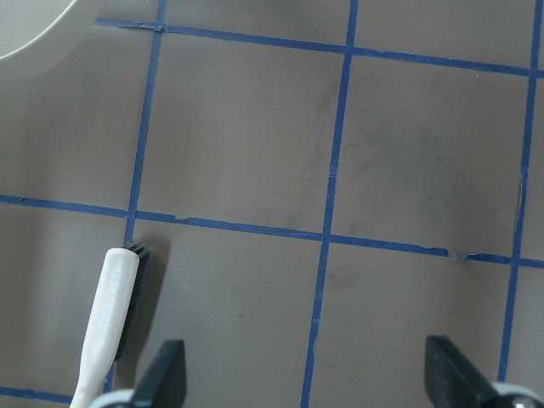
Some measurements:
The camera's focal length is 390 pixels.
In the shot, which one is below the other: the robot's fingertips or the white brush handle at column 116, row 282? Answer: the robot's fingertips
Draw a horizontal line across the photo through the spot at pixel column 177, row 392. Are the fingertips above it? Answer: yes
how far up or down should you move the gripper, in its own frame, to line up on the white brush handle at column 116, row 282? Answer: 5.4cm down
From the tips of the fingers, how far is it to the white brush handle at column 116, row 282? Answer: 33.3cm
